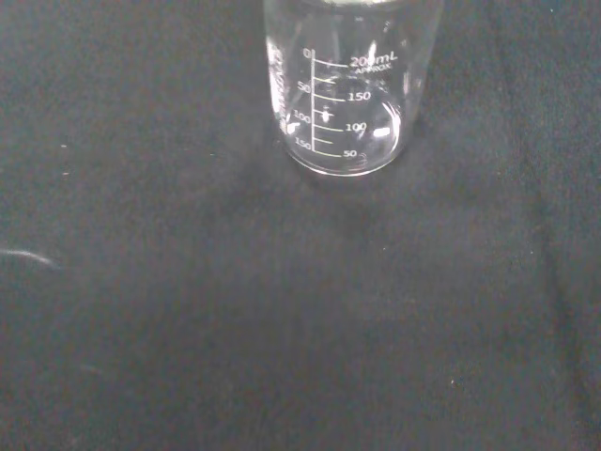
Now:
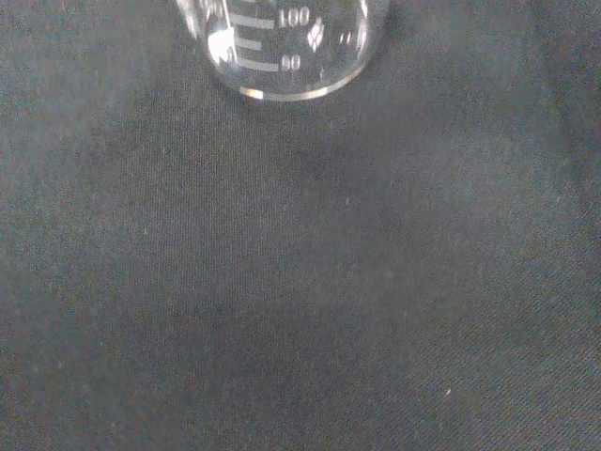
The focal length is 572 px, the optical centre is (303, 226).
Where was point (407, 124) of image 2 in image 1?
[426, 197]
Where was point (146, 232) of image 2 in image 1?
[245, 266]
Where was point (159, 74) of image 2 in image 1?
[253, 157]
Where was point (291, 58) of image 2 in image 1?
[350, 152]
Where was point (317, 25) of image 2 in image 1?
[369, 131]
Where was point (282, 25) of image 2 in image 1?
[347, 132]
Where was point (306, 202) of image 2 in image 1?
[356, 249]
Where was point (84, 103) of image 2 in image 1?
[202, 176]
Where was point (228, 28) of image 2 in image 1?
[309, 130]
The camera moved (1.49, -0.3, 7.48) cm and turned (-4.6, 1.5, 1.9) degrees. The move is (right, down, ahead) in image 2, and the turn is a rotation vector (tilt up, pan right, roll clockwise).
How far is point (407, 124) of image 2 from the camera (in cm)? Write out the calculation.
Same point in image 1: (426, 197)
Lens distortion: small
Corrected for the turn = (426, 197) rotated by (4.6, -1.5, -1.9) degrees = (409, 147)
Disparity in y = 147 - 124 = 23 px
Pixels from centre = 147 - 226 = -79 px
Depth = (focal length * move down - pixels from centre * move ahead) / disparity = (572 * (-0.3) - (-79) * 7.48) / 23 = (-171.6 - (-590.92)) / 23 = 419.32 / 23 = 18.2 cm
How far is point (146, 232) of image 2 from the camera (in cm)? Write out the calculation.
Same point in image 1: (245, 266)
Lens distortion: small
Corrected for the turn = (245, 266) rotated by (4.6, -1.5, -1.9) degrees = (231, 222)
Disparity in x = 231 - 146 = 85 px
Pixels from centre = 231 - 303 = -72 px
Depth = (focal length * move right - pixels from centre * move ahead) / disparity = (572 * 1.49 - (-72) * 7.48) / 85 = (852.28 - (-538.56)) / 85 = 1390.84 / 85 = 16.4 cm
